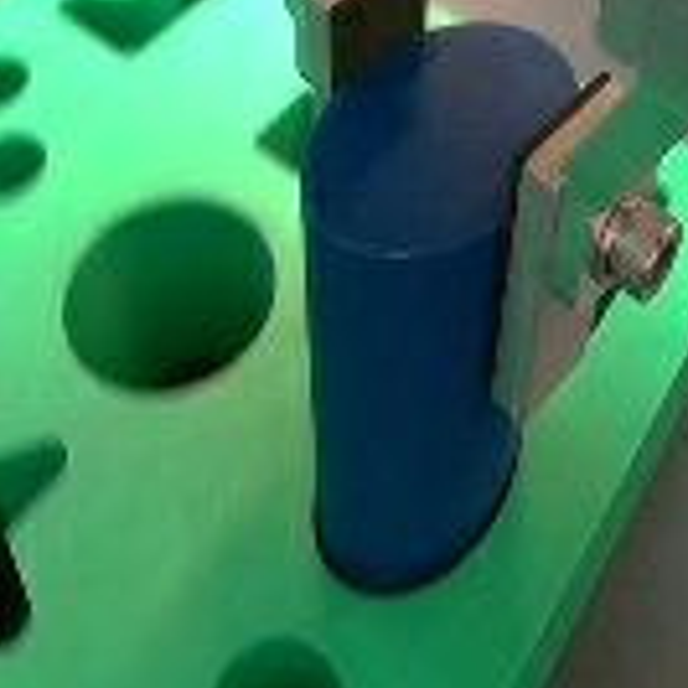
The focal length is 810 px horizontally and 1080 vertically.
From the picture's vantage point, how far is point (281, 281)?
210 millimetres

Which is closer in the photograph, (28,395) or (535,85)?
(535,85)

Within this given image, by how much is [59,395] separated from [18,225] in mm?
49

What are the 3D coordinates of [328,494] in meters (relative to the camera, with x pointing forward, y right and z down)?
(0.157, -0.003, 0.022)

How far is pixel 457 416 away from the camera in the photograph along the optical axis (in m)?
0.137

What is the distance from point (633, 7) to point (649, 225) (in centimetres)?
2.1

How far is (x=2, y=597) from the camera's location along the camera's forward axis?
220 mm

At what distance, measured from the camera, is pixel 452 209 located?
12.2 centimetres

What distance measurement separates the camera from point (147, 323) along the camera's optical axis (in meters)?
0.246

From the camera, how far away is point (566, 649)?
0.209m

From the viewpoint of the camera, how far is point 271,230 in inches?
8.66

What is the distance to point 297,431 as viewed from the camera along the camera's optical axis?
0.186 meters

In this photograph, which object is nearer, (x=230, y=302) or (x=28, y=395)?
(x=28, y=395)

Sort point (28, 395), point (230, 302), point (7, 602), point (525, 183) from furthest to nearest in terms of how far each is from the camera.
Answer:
point (230, 302)
point (7, 602)
point (28, 395)
point (525, 183)

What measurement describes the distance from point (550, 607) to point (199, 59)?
0.554ft

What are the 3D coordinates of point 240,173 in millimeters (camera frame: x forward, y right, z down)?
(232, -28, -35)

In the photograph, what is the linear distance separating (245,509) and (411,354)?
0.208 ft

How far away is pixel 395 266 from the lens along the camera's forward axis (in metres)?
0.118

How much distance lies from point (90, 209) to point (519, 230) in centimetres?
14.6

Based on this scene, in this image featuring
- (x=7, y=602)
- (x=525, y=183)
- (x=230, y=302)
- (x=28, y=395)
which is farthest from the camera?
(x=230, y=302)

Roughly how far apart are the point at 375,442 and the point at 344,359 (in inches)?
0.54

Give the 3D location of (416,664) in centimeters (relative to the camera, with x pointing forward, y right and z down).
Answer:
(15.6, 1.4, 4.7)

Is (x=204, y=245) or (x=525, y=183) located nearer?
(x=525, y=183)
